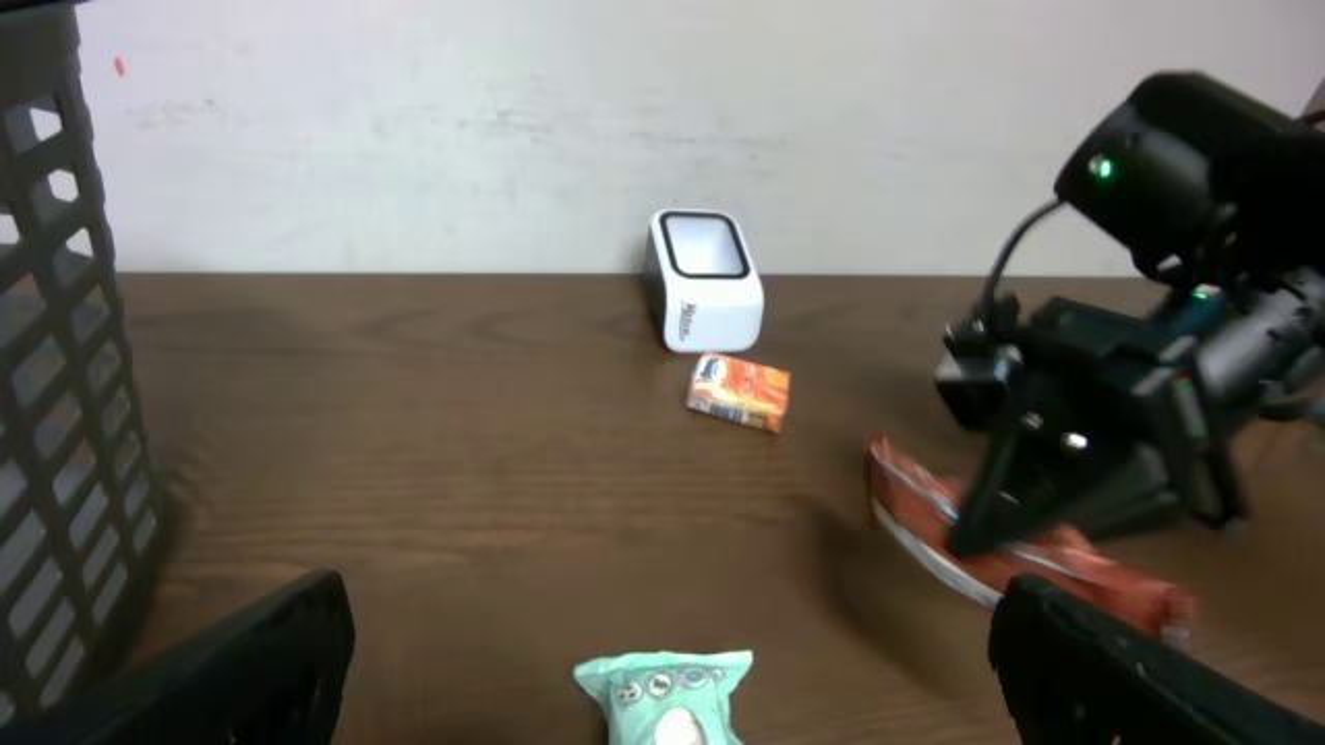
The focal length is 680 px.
Is the claim 'the small orange packet at (738, 392) is nearer the camera than the teal packet at (659, 692)' false?
yes

Would `dist(the small orange packet at (738, 392)) > dist(the teal packet at (659, 692))` evaluate to true, with dist measured from the camera?
yes

